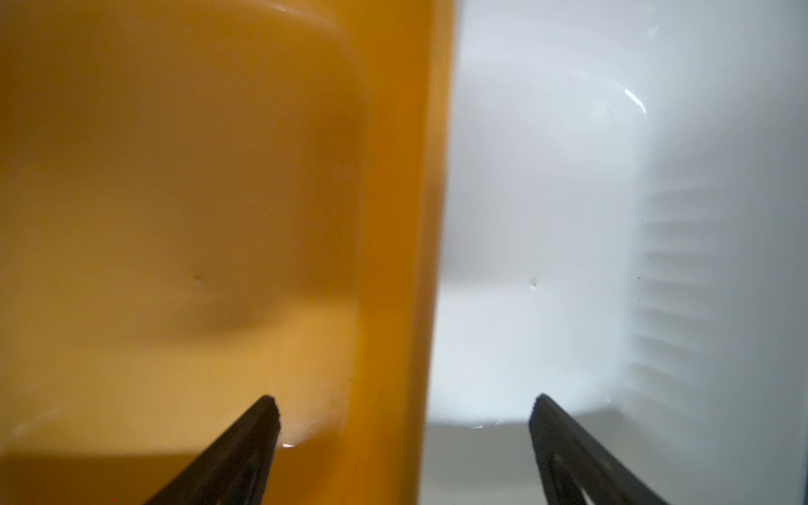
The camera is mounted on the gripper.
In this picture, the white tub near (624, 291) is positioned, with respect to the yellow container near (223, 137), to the right.
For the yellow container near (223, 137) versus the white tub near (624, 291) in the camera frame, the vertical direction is up.
